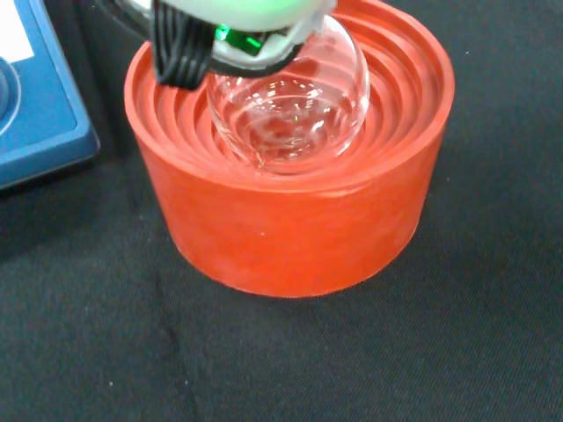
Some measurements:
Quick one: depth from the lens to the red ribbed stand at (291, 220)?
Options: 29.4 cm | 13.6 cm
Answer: 13.6 cm
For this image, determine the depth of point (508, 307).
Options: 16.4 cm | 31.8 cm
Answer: 16.4 cm
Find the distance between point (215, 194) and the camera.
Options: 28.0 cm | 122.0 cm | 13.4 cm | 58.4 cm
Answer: 13.4 cm
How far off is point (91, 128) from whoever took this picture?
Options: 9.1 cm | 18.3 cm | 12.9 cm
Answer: 18.3 cm
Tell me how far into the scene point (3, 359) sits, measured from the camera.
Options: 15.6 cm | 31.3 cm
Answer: 15.6 cm
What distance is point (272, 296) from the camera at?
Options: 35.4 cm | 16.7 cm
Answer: 16.7 cm
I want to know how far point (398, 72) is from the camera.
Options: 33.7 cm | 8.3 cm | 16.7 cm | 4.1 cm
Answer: 16.7 cm
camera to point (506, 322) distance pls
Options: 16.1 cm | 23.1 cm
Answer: 16.1 cm
